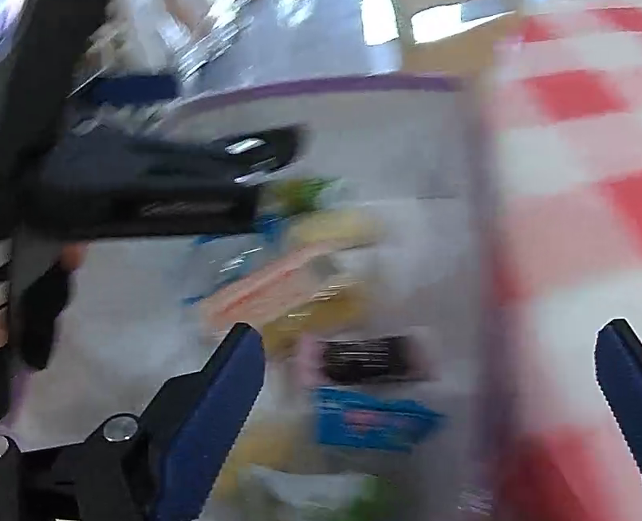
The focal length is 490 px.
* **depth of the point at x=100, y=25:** 13 cm
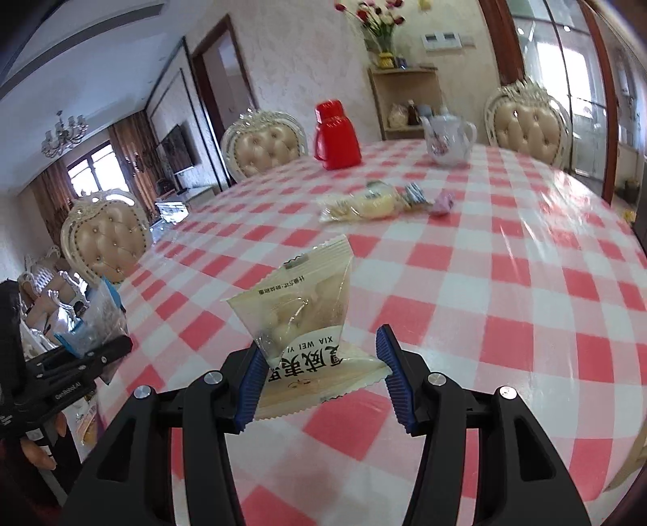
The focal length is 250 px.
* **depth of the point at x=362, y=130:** 133 cm
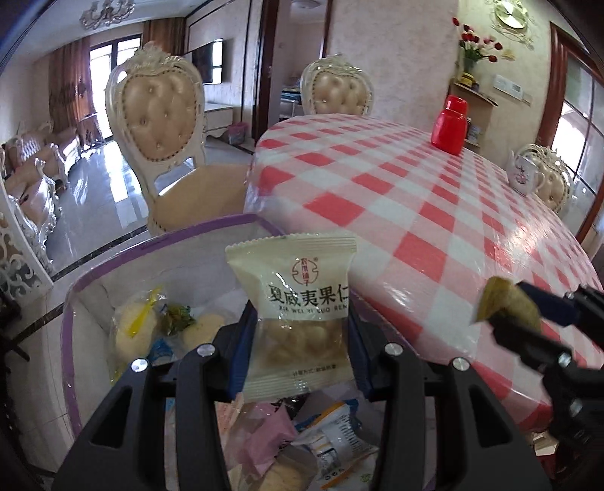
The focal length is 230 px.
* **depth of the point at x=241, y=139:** 271 cm
